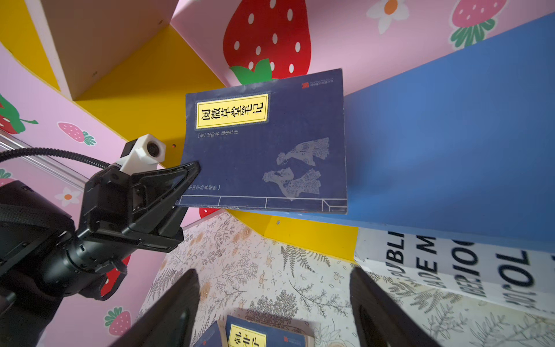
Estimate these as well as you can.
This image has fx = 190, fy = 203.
The estimated depth of the surface at x=248, y=296 from the camera is 39.8 cm.
The real-world distance between the white book at x=450, y=264 and the surface at x=362, y=266 is approximately 9.0 cm.
Looking through the camera, the white book at x=450, y=264 is about 16.2 cm away.
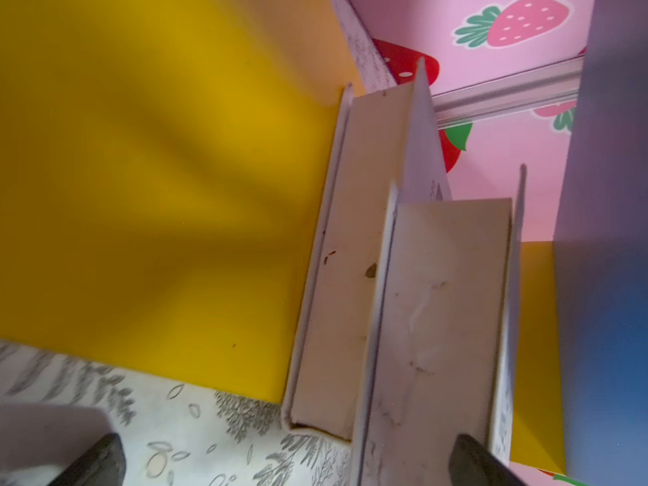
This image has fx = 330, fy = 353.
The estimated depth of the yellow side panel at x=58, y=155 from the camera is 7.0 cm.
The real-world distance between the surface at x=340, y=34 and the surface at x=259, y=22 is approximately 8.5 cm.
Looking through the camera, the surface at x=567, y=381 is about 27.5 cm away.
